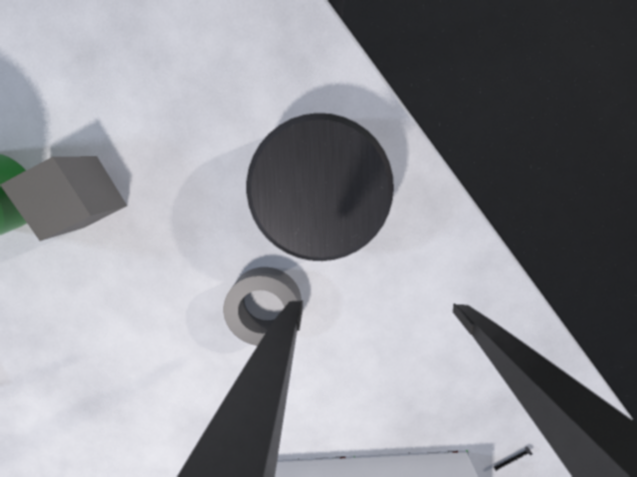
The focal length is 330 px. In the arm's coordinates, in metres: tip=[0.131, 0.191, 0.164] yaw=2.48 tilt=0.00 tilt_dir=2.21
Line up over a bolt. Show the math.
Bolt: pixel (513, 459)
Going straight down, the gripper lands at: (358, 249)
Gap right in the picture ≈ 0.132 m
Gap up in the picture ≈ -0.172 m
Picture right, in the arm's axes = (cos(yaw), sin(yaw)) = (cos(2.48), sin(2.48)) = (-0.789, 0.614)
Picture up, in the arm's axes = (-sin(yaw), cos(yaw)) = (-0.614, -0.789)
Move = gap right × picture right + gap up × picture up = 0.132 × (-0.789, 0.614) + (-0.172) × (-0.614, -0.789) = (0.001, 0.217) m
Target = tip + move = (0.131, 0.191) + (0.001, 0.217) = (0.132, 0.408) m
Length of the move = √(0.001² + 0.217²) = 0.217 m
Lined up already (within 0.02 m)? 0.217 ≥ 0.02, so no
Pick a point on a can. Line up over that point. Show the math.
Can: pixel (319, 187)
Going straight down, the gripper lands at: (358, 249)
Gap right in the picture ≈ -0.026 m
Gap up in the picture ≈ 0.046 m
Picture right, in the arm's axes = (cos(yaw), sin(yaw)) = (cos(2.48), sin(2.48)) = (-0.789, 0.614)
Picture up, in the arm's axes = (-sin(yaw), cos(yaw)) = (-0.614, -0.789)
Move = gap right × picture right + gap up × picture up = -0.026 × (-0.789, 0.614) + 0.046 × (-0.614, -0.789) = (-0.008, -0.052) m
Target = tip + move = (0.131, 0.191) + (-0.008, -0.052) = (0.123, 0.139) m
Length of the move = √((-0.008)² + (-0.052)²) = 0.053 m
Lined up already (within 0.02 m)? 0.053 ≥ 0.02, so no
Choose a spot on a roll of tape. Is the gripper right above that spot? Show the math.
Roll of tape: pixel (239, 310)
Going straight down, the gripper lands at: (358, 249)
Gap right in the picture ≈ -0.081 m
Gap up in the picture ≈ -0.041 m
Picture right, in the arm's axes = (cos(yaw), sin(yaw)) = (cos(2.48), sin(2.48)) = (-0.789, 0.614)
Picture up, in the arm's axes = (-sin(yaw), cos(yaw)) = (-0.614, -0.789)
Move = gap right × picture right + gap up × picture up = -0.081 × (-0.789, 0.614) + (-0.041) × (-0.614, -0.789) = (0.089, -0.017) m
Target = tip + move = (0.131, 0.191) + (0.089, -0.017) = (0.220, 0.174) m
Length of the move = √(0.089² + (-0.017)²) = 0.091 m
Lined up (within 0.02 m)? 0.091 ≥ 0.02, so no
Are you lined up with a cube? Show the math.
Cube: pixel (64, 195)
Going straight down, the gripper lands at: (358, 249)
Gap right in the picture ≈ -0.172 m
Gap up in the picture ≈ 0.040 m
Picture right, in the arm's axes = (cos(yaw), sin(yaw)) = (cos(2.48), sin(2.48)) = (-0.789, 0.614)
Picture up, in the arm's axes = (-sin(yaw), cos(yaw)) = (-0.614, -0.789)
Move = gap right × picture right + gap up × picture up = -0.172 × (-0.789, 0.614) + 0.040 × (-0.614, -0.789) = (0.111, -0.137) m
Target = tip + move = (0.131, 0.191) + (0.111, -0.137) = (0.242, 0.054) m
Length of the move = √(0.111² + (-0.137)²) = 0.176 m
Lined up (within 0.02 m)? 0.176 ≥ 0.02, so no
